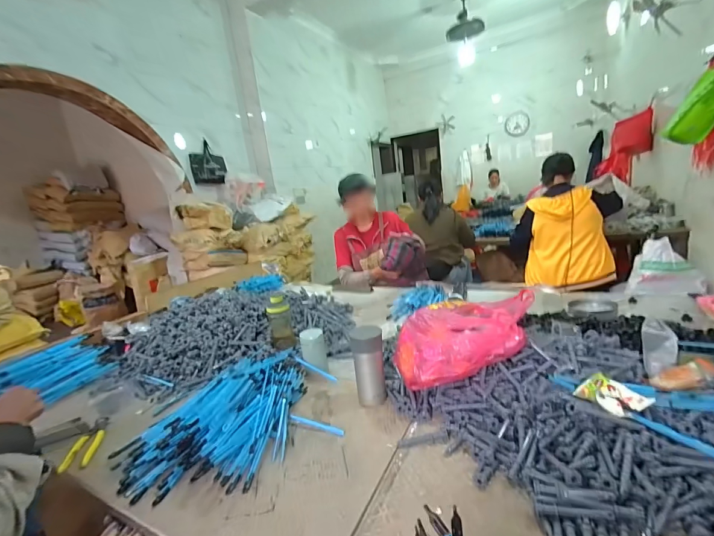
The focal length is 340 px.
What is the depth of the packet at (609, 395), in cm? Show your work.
Edges: (582, 382), (642, 410)
True size across the line of sight ≈ 11.7 cm
Apparent size = √((642 - 582)² + (410 - 382)²) = 66 px
Depth = focal length · true size / apparent size = 340 · 11.7 / 66 = 60.3 cm
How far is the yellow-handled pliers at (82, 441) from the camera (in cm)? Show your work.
Edges: (102, 417), (63, 472)
True size across the line of sight ≈ 14.8 cm
Apparent size = √((102 - 63)² + (472 - 417)²) = 67 px
Depth = focal length · true size / apparent size = 340 · 14.8 / 67 = 75.1 cm
